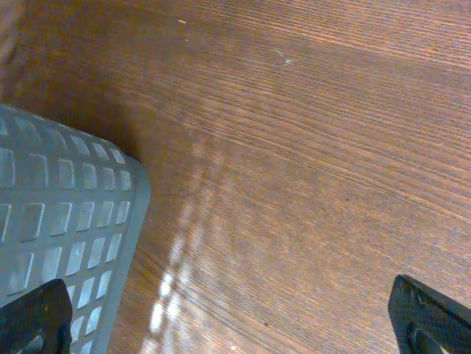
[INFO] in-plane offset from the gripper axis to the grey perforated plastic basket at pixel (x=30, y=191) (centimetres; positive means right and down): -12.4, 2.1
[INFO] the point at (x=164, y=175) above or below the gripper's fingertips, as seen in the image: above
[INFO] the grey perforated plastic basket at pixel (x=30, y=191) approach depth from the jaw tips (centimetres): 10.3
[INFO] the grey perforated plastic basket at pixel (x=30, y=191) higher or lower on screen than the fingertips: higher
